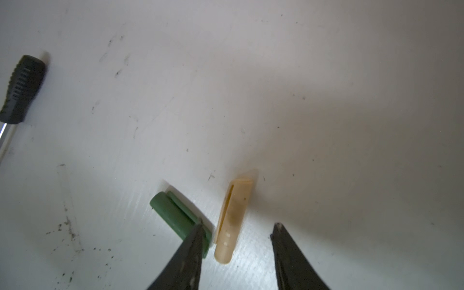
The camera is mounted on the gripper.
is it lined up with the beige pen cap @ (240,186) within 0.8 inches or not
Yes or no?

yes

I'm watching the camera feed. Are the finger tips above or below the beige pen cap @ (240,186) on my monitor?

below

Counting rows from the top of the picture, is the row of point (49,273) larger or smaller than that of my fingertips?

larger

